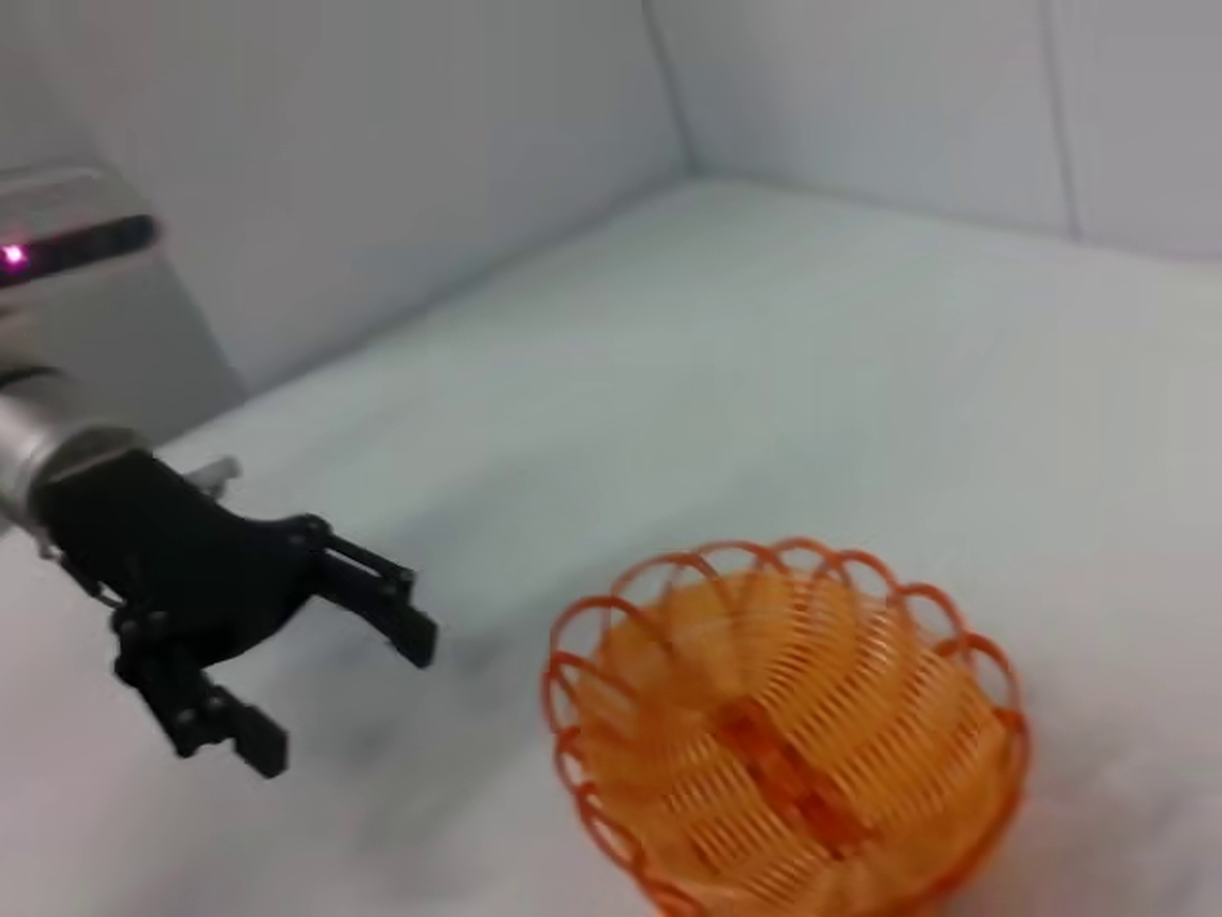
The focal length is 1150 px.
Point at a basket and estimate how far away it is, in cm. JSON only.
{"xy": [783, 734], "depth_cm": 38.0}
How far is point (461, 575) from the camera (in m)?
0.55
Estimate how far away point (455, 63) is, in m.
0.86
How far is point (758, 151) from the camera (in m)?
0.86
